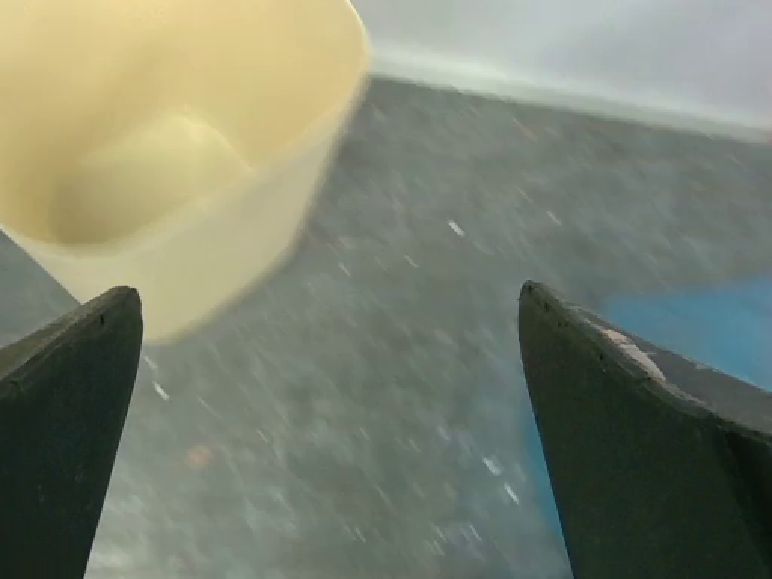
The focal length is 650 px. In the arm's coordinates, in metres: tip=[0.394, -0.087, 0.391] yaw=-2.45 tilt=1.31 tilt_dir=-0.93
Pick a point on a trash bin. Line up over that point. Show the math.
Trash bin: at (115, 35)
Spot straight below the gripper: (248, 446)
Gap right in the picture ~ -0.111 m
Gap up in the picture ~ 0.261 m
Picture right, in the arm's axes = (cos(yaw), sin(yaw)) = (cos(-2.45), sin(-2.45)) = (-0.770, -0.638)
Picture up, in the arm's axes = (-sin(yaw), cos(yaw)) = (0.638, -0.770)
Move = gap right * picture right + gap up * picture up = -0.111 * (-0.770, -0.638) + 0.261 * (0.638, -0.770) = (0.252, -0.130) m
Goal = tip + move = (0.394, -0.087) + (0.252, -0.130) = (0.646, -0.217) m
Length of the move = sqrt(0.252**2 + (-0.130)**2) = 0.284 m
Lined up before moving (within 0.02 m)? 0.284 >= 0.02, so no
